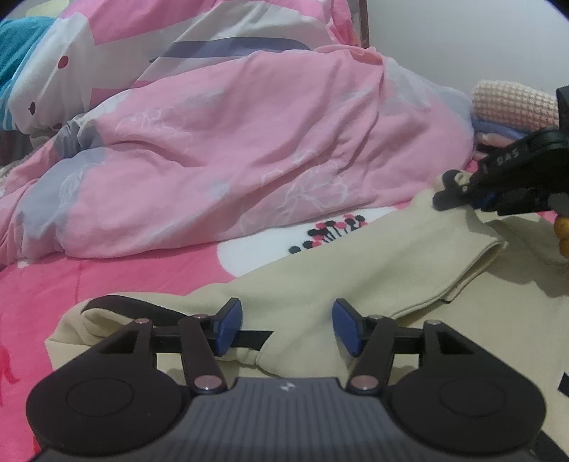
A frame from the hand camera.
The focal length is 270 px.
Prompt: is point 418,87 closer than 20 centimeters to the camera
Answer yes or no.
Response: No

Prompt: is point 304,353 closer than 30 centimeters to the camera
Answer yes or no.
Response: Yes

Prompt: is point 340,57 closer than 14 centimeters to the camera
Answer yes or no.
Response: No

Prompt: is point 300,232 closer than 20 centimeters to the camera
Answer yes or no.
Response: No

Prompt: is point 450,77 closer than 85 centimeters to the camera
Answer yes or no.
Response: No

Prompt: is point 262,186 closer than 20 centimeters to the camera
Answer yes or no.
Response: No

